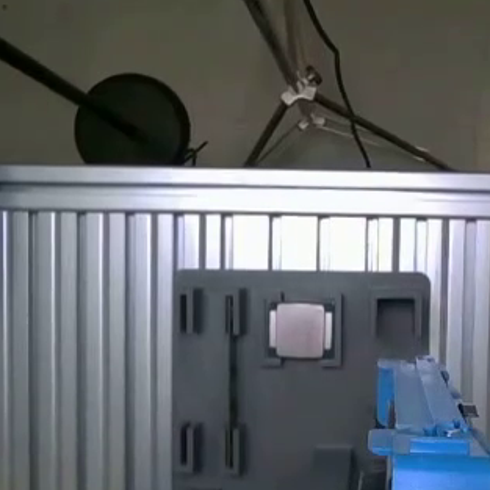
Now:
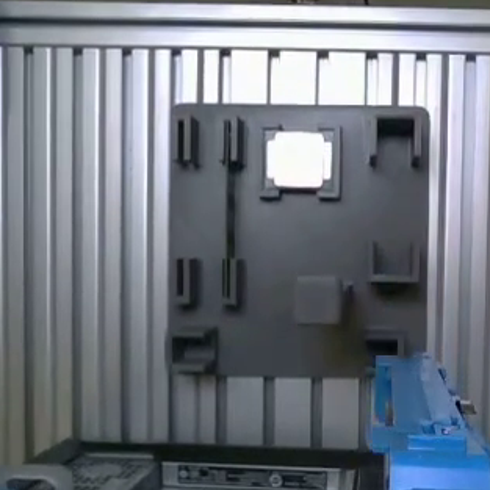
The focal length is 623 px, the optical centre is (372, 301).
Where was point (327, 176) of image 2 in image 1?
[329, 345]
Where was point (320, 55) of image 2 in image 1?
[320, 219]
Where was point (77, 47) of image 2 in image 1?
[81, 212]
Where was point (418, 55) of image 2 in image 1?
[419, 219]
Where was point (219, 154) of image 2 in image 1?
[222, 320]
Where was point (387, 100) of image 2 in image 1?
[388, 266]
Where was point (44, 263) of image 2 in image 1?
[49, 426]
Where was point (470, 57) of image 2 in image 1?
[470, 221]
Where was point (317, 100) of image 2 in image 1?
[318, 266]
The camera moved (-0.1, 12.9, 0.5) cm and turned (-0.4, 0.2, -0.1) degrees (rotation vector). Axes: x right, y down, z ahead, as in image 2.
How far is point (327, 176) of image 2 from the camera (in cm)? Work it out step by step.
In image 1: (329, 345)
Lens distortion: small
With the camera's turn undone = (329, 345) rotated by (0.4, -0.2, 0.1) degrees = (327, 341)
Disparity in y = 341 - 176 = 165 px
Pixels from centre = 341 - 301 = 40 px
Depth = (focal length * move down - pixels from centre * move ahead) / disparity = (623 * 12.9 - 40 * 0.5) / 165 = (8036.7 - 20) / 165 = 8016.7 / 165 = 48.6 cm
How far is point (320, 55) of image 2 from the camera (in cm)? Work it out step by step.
In image 1: (320, 219)
Lens distortion: small
With the camera's turn undone = (320, 219) rotated by (0.4, -0.2, 0.1) degrees = (318, 214)
Disparity in y = 214 - 55 = 159 px
Pixels from centre = 214 - 301 = -87 px
Depth = (focal length * move down - pixels from centre * move ahead) / disparity = (623 * 12.9 - (-87) * 0.5) / 159 = (8036.7 - (-43.5)) / 159 = 8080.2 / 159 = 50.8 cm
